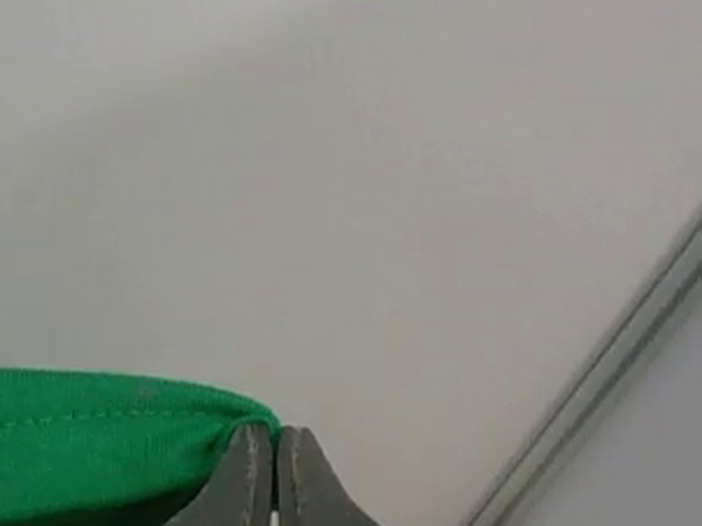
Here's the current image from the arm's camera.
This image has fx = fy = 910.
From this vantage point, how far off is the spot at x=647, y=1 (centimetres)? -> 64.7 centimetres
Who's closer to the camera, the spot at x=682, y=410 or the spot at x=414, y=487? -> the spot at x=682, y=410
Does the spot at x=614, y=173 sit beyond the 200 centimetres mark from the camera? -> no
What depth does the camera see the spot at x=419, y=77 at (centimetres)? -> 68.0 centimetres
Estimate, in the real 3D scene, the distance from the spot at x=414, y=487 to the spot at x=614, y=173. (in centimetres) -> 34.3 centimetres
how far away is the spot at x=419, y=77 from the spot at x=354, y=45
(in centimetres) -> 5.2 centimetres
